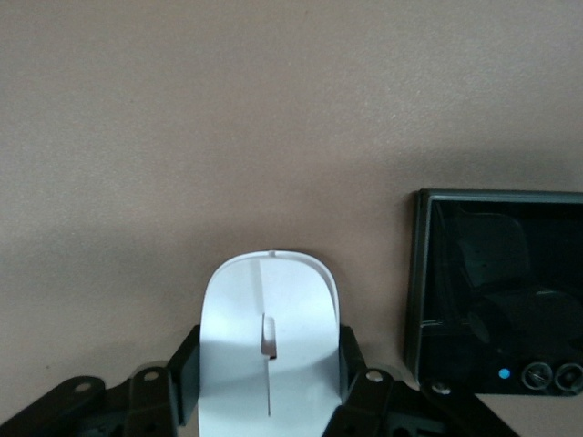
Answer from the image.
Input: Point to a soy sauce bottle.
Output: No soy sauce bottle in view, so I can't say.
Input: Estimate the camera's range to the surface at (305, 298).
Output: 13.4 centimetres
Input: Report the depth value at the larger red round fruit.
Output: I can't spot any larger red round fruit.
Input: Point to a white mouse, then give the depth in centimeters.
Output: (268, 346), 13.4 centimetres
